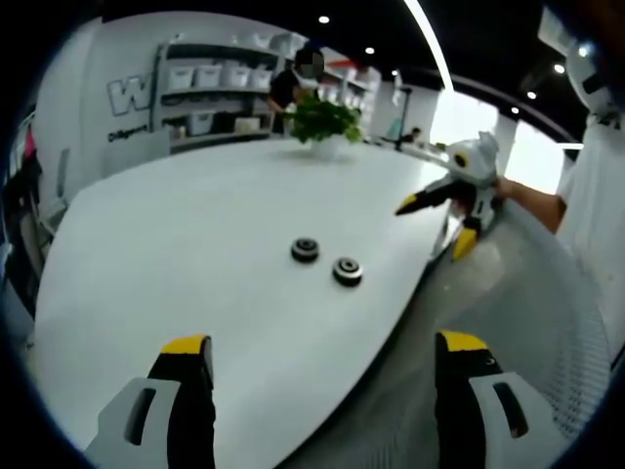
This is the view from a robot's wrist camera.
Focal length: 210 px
How far away from the viewer does the surface at [284, 352] sit?
[A] 11 centimeters
[B] 19 centimeters
B
what's the real distance the surface at [385, 152] to the surface at [284, 352]
[A] 164 centimeters
[B] 295 centimeters
A
Has the surface at [191, 241] got more than 45 centimeters of space between it and the camera?
[A] Yes
[B] No
B
Compare the depth of the surface at [329, 285] and the surface at [190, 146]; which is closer to the camera?
[A] the surface at [190, 146]
[B] the surface at [329, 285]
B
Which of these is closer to the viewer: the surface at [385, 152] or the surface at [468, 101]?
[A] the surface at [468, 101]
[B] the surface at [385, 152]
B
Can you estimate how far the surface at [191, 241] is from the surface at [329, 285]?
[A] 24 centimeters
[B] 11 centimeters
A
Distance of the surface at [468, 101] relative to the surface at [190, 146]?
[A] 123 centimeters
[B] 261 centimeters
[C] 554 centimeters
C
